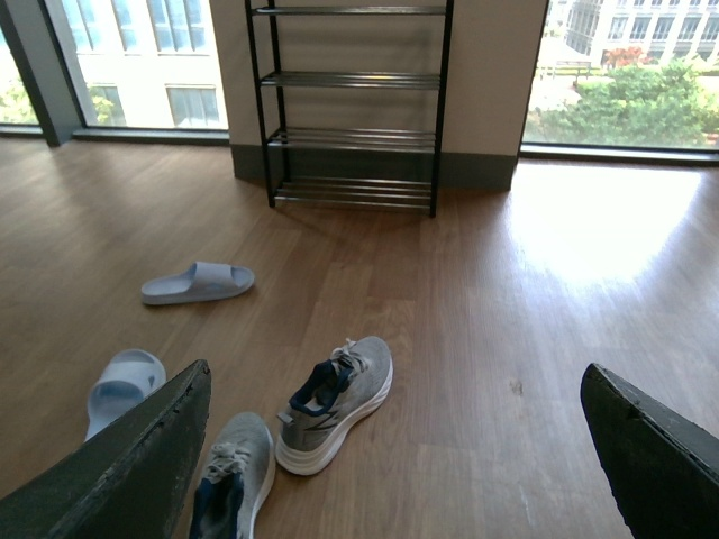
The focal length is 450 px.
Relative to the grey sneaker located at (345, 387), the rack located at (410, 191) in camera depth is farther.
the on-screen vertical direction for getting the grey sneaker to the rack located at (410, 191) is up
